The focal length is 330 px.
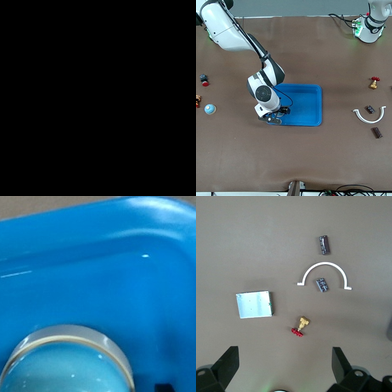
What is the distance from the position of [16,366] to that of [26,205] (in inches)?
2.76

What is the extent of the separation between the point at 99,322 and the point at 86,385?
0.110ft

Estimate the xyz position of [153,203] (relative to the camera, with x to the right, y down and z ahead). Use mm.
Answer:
(19, -31, 112)

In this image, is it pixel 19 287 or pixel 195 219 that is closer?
pixel 195 219

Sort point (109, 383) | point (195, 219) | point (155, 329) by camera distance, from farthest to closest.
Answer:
point (155, 329) → point (109, 383) → point (195, 219)

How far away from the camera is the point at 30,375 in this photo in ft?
0.430

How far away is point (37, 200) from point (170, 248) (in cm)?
6.3

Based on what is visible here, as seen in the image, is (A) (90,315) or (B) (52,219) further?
(A) (90,315)

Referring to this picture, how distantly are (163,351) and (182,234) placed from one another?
0.063 meters

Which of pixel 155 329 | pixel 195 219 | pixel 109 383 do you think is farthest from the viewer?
pixel 155 329

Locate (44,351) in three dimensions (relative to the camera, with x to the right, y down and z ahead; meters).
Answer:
(-0.022, 0.024, 0.137)

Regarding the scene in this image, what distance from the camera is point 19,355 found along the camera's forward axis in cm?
14.3

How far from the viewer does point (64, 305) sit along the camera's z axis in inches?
6.01

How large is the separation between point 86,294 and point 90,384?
0.041 m

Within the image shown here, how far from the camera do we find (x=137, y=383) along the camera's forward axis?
0.530 feet

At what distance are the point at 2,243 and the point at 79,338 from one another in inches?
2.13

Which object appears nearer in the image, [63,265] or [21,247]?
[21,247]

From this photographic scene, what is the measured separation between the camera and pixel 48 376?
0.129 meters

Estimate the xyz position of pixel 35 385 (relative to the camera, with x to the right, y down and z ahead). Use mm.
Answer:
(-25, 36, 129)

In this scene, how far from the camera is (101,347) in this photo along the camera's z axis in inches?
5.68

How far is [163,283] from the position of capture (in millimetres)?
148

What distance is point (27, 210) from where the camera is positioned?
144 mm

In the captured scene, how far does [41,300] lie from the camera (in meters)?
0.152
